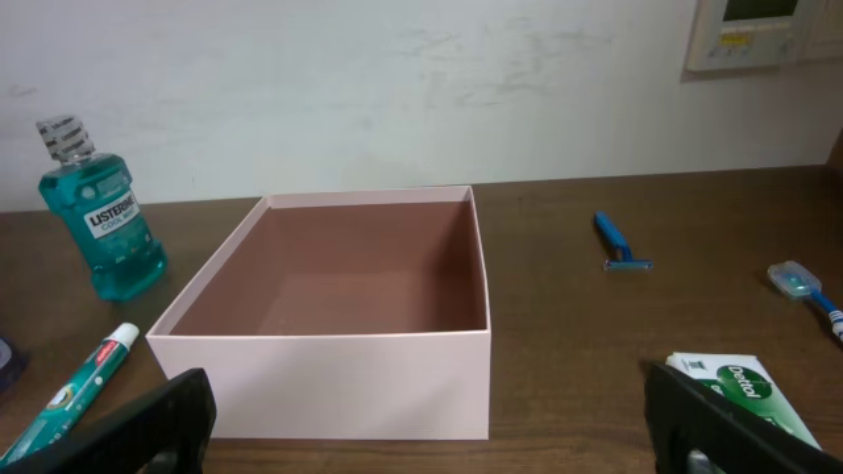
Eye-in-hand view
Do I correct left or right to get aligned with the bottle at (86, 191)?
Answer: Left
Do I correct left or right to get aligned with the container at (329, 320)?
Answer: Left
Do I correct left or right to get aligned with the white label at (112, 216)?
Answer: Left
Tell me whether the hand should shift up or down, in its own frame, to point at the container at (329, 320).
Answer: Down
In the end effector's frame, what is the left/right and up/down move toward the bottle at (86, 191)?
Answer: Left 0.301 m, then down 0.051 m
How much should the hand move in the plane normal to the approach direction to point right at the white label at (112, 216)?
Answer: Left 0.291 m, then down 0.079 m
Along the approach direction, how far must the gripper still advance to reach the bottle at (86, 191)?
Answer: 0.290 m
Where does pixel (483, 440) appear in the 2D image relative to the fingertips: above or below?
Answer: Below
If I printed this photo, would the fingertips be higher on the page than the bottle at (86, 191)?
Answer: No
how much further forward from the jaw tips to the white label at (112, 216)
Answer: 0.299 m
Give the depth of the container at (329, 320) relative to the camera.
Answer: 0.381 m
